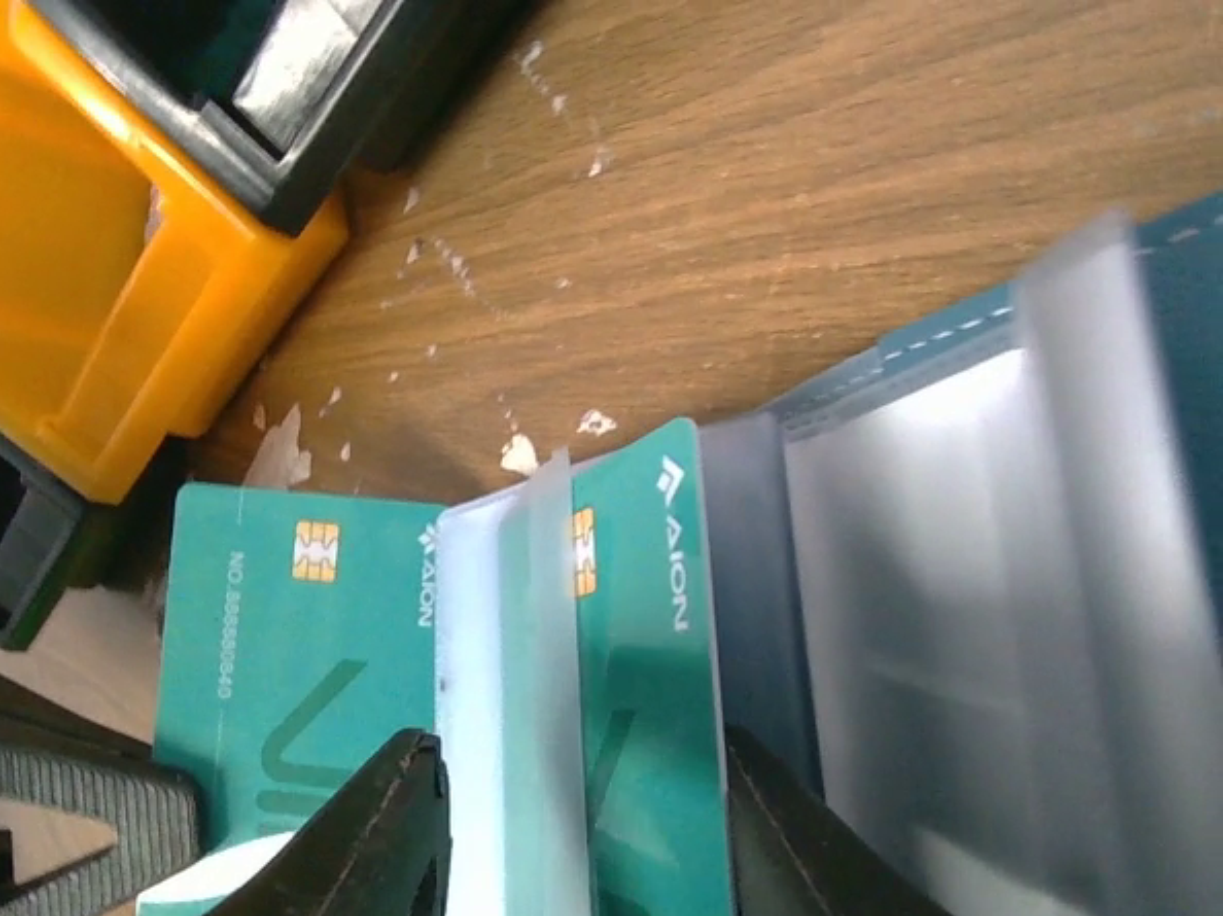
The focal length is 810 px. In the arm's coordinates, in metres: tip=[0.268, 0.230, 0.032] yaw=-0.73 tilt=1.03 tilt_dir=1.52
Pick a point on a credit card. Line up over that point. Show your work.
Credit card: pixel (647, 680)
Going straight down, the gripper lands at: (578, 773)
Error right in the image ~ 0.013 m
Error up in the image ~ 0.011 m
Image right, in the arm's axes = (cos(yaw), sin(yaw)) = (cos(-0.73), sin(-0.73)) = (0.745, -0.667)
Image up, in the arm's axes = (-sin(yaw), cos(yaw)) = (0.667, 0.745)
Move = error right * image right + error up * image up = 0.013 * (0.745, -0.667) + 0.011 * (0.667, 0.745) = (0.017, 0.000) m
New position = tip + move = (0.268, 0.230) + (0.017, 0.000) = (0.285, 0.230) m
Distance to move = sqrt(0.017**2 + 0.000**2) = 0.017 m
Lined up before the move (within 0.02 m)? 0.017 < 0.02, so yes
